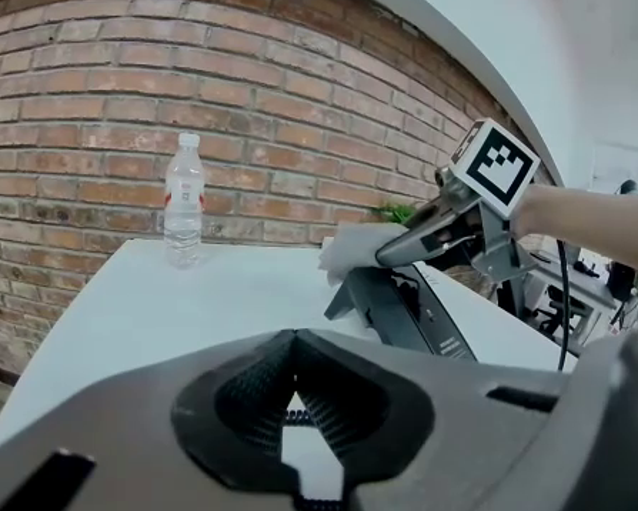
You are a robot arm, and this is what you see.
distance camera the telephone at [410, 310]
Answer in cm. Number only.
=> 24.6
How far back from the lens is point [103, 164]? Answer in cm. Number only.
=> 28.5
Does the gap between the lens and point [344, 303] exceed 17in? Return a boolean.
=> false
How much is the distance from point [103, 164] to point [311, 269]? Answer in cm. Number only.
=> 50.2
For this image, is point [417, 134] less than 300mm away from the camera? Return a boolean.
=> false
